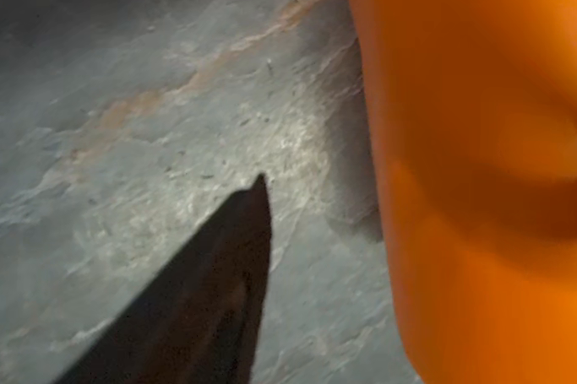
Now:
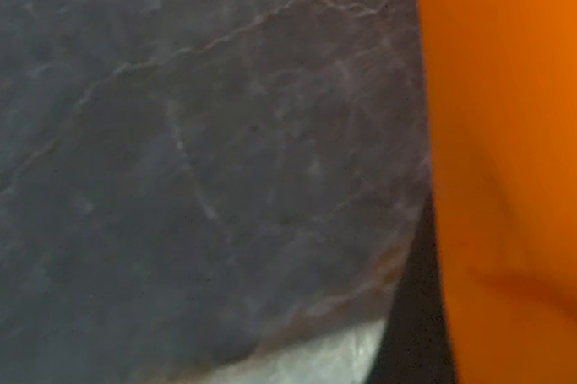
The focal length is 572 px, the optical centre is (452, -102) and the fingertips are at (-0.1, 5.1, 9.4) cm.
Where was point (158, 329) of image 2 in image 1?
[115, 69]
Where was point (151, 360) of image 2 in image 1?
[112, 91]
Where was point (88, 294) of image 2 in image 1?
[52, 49]
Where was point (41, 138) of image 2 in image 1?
out of view
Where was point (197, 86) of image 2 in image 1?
out of view
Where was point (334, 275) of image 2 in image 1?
[249, 21]
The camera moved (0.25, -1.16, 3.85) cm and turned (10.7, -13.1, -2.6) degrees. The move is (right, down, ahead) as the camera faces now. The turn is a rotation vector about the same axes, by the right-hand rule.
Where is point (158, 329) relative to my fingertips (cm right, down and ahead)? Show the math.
Same point in image 1: (115, 69)
Lens distortion: small
With the camera's turn undone = (115, 69) rotated by (-10.7, 13.1, 2.6) degrees = (247, 156)
Parallax in y = 156 - 329 = -173 px
Pixels from centre = 156 - (-102) = 258 px
Depth = (focal length * move down - pixels from centre * move ahead) / parallax = (572 * (-1.16) - 258 * 3.85) / (-173) = (-663.52 - 993.3) / (-173) = -1656.82 / (-173) = 9.6 cm
Right of the camera ≈ -5.0 cm
Down from the camera ≈ 6.8 cm
Offset = (right, down, depth) - fingertips = (-5.0, 6.8, 9.6) - (-0.1, 5.1, 9.4) = (-4.9, 1.7, 0.2) cm
Between the fingers? maybe
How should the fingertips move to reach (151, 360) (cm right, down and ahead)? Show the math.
Same point in image 1: (112, 91)
Lens distortion: small
With the camera's turn undone = (112, 91) rotated by (-10.7, 13.1, 2.6) degrees = (242, 178)
Parallax in y = 178 - 360 = -182 px
Pixels from centre = 178 - (-102) = 280 px
Depth = (focal length * move down - pixels from centre * move ahead) / parallax = (572 * (-1.16) - 280 * 3.85) / (-182) = (-663.52 - 1078) / (-182) = -1741.52 / (-182) = 9.6 cm
Right of the camera ≈ -5.1 cm
Down from the camera ≈ 7.3 cm
Offset = (right, down, depth) - fingertips = (-5.1, 7.3, 9.6) - (-0.1, 5.1, 9.4) = (-5.0, 2.2, 0.2) cm
Between the fingers? no
